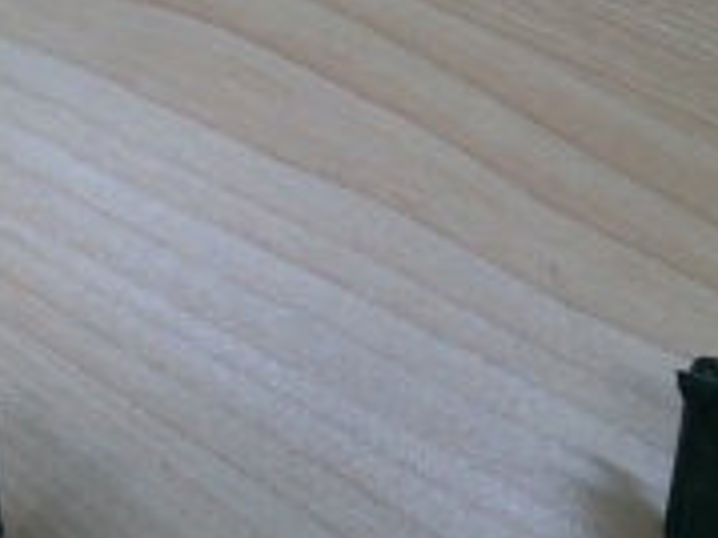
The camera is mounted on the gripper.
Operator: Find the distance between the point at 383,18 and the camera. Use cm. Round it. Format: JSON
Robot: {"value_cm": 16}
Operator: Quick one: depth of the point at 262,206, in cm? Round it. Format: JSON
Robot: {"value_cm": 13}
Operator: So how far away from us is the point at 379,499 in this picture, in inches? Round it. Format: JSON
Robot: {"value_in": 4}
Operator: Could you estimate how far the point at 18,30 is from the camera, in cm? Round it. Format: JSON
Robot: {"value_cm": 15}
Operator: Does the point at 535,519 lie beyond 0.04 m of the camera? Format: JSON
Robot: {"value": true}
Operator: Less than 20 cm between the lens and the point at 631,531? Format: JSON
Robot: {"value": true}
